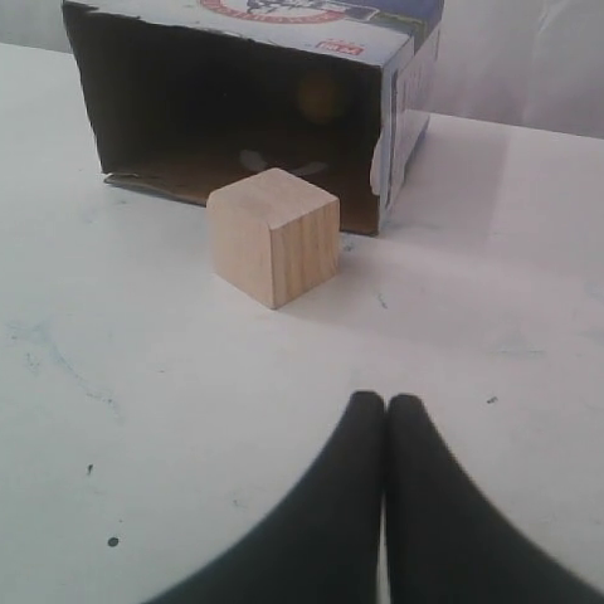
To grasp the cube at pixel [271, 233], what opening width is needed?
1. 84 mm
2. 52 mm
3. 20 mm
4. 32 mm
1.
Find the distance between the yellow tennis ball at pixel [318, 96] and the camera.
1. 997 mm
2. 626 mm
2.
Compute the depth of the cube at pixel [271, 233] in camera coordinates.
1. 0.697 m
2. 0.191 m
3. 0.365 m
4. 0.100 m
3.
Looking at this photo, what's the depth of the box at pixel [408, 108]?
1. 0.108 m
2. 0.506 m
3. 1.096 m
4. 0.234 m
2.
